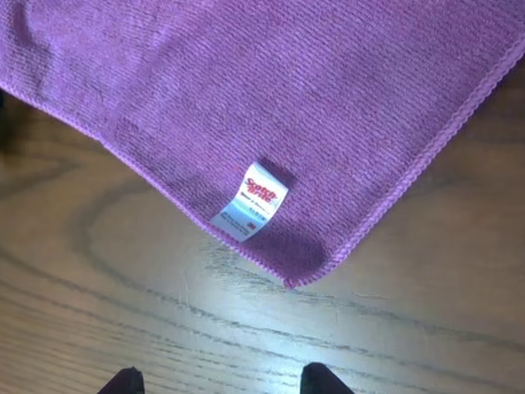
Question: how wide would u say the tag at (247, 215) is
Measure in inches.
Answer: 0.8 in, roughly.

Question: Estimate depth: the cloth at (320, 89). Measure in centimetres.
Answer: Approximately 18.7 cm.

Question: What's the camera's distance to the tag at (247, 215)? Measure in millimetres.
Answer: Maybe 206 mm.

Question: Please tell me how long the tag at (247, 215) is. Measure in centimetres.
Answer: Probably 3.4 cm.

